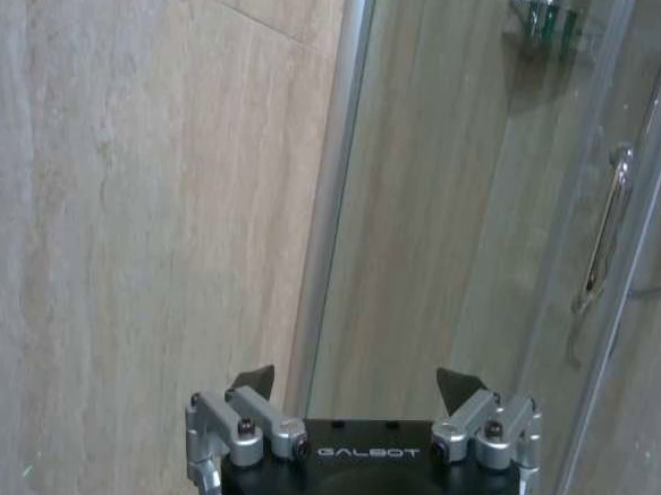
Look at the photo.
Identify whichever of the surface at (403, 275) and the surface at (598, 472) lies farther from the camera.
the surface at (598, 472)
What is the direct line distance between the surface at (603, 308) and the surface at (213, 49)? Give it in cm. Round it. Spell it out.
fifty-four centimetres
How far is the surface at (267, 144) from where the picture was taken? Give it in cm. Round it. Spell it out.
fifty-eight centimetres
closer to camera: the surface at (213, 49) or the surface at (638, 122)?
the surface at (638, 122)
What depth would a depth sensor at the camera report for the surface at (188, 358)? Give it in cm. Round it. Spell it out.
fifty-eight centimetres
